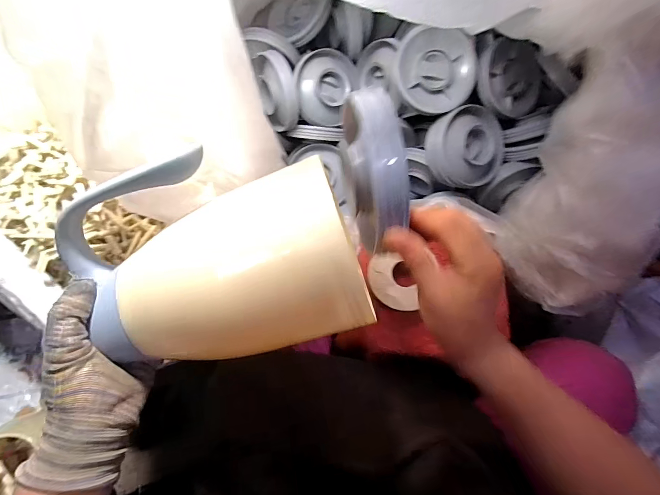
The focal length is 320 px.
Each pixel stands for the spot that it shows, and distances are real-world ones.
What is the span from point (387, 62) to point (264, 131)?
269 millimetres

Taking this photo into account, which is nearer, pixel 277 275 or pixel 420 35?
pixel 277 275

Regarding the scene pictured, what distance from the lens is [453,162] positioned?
52.9 cm

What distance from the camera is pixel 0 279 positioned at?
0.395 metres

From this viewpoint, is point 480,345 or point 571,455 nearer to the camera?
point 480,345

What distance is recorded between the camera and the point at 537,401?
25.4cm

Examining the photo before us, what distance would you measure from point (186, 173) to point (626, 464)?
0.403 meters

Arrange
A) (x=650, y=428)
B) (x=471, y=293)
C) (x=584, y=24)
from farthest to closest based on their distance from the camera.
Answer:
(x=650, y=428) → (x=584, y=24) → (x=471, y=293)

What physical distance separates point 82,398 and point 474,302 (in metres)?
0.286

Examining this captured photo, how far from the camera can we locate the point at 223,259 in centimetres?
22.8

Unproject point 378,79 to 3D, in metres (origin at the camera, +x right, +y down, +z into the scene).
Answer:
(0.092, -0.317, 0.597)

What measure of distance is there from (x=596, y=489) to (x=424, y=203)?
1.243 feet

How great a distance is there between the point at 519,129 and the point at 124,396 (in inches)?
25.96

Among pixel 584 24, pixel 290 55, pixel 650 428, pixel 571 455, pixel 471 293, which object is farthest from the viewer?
pixel 290 55

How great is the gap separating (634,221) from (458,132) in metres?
0.269

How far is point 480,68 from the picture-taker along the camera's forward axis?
0.531 meters

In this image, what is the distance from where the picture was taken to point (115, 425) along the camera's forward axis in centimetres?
24.1

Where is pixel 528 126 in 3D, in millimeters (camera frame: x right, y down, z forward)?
(339, -206, 537)

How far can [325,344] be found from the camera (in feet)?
1.386

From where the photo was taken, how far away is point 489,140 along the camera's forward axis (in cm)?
54.1

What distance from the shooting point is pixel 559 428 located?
0.259 meters

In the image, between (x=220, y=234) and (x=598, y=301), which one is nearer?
(x=220, y=234)

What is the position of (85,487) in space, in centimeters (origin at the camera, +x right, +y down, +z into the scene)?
(-17.2, 17.0, 22.2)
